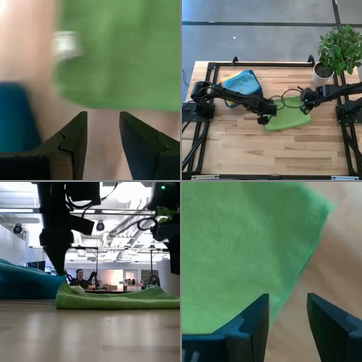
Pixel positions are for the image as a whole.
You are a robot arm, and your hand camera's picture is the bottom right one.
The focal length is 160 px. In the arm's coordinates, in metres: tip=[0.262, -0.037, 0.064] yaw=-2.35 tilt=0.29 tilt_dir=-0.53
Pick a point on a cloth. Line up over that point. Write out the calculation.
Cloth: pixel (211, 247)
Spot straight below the gripper: (288, 283)
Gap right in the image ≈ -0.087 m
Gap up in the image ≈ 0.041 m
Image right, in the arm's axes = (cos(yaw), sin(yaw)) = (cos(-2.35), sin(-2.35)) = (-0.703, -0.711)
Image up, in the arm's axes = (-sin(yaw), cos(yaw)) = (0.711, -0.703)
Move = gap right × image right + gap up × image up = -0.087 × (-0.703, -0.711) + 0.041 × (0.711, -0.703) = (0.090, 0.033) m
Goal = tip + move = (0.262, -0.037) + (0.090, 0.033) = (0.352, -0.004) m
Distance to move = √(0.090² + 0.033²) = 0.096 m
Already lined up (within 0.02 m)? 0.096 ≥ 0.02, so no
